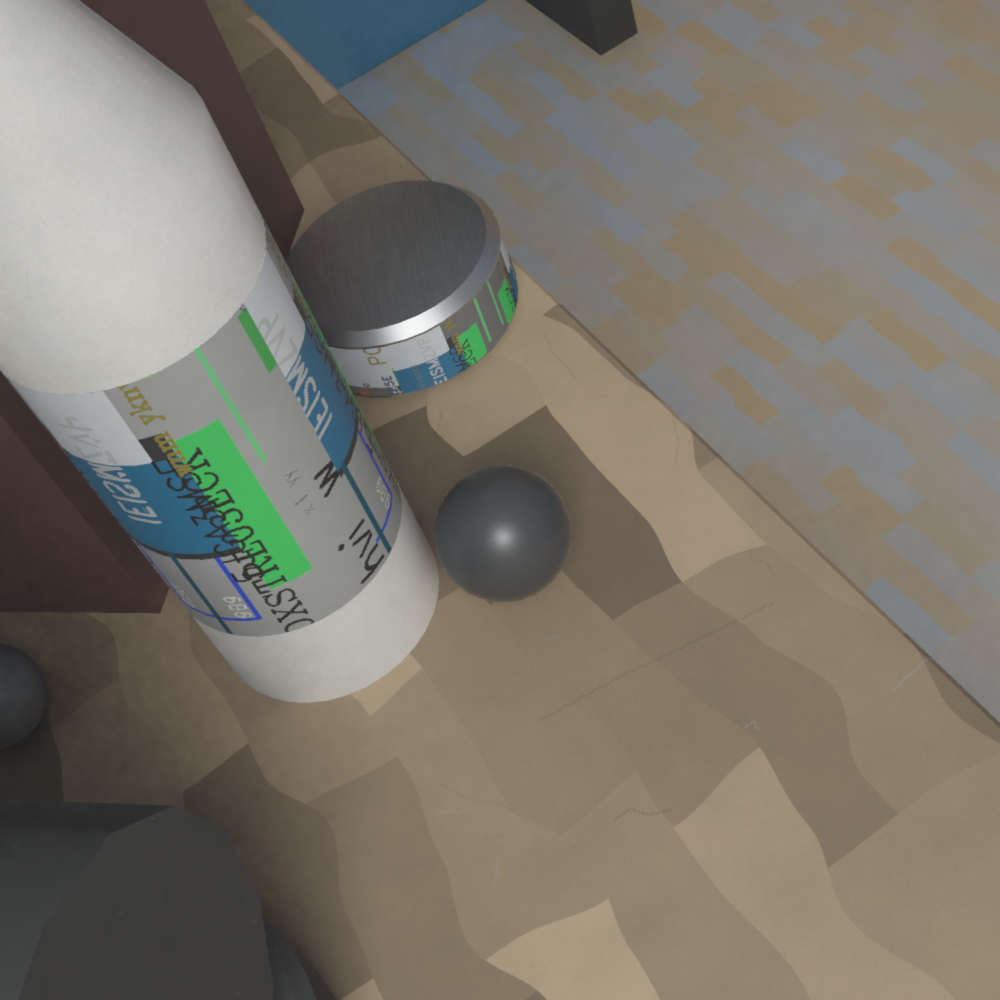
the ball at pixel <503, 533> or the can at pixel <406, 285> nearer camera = The ball
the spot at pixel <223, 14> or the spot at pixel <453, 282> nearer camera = The spot at pixel <453, 282>
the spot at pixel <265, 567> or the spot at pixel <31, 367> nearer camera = The spot at pixel <31, 367>
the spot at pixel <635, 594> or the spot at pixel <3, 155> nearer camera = The spot at pixel <3, 155>
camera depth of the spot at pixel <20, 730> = 46.4 centimeters
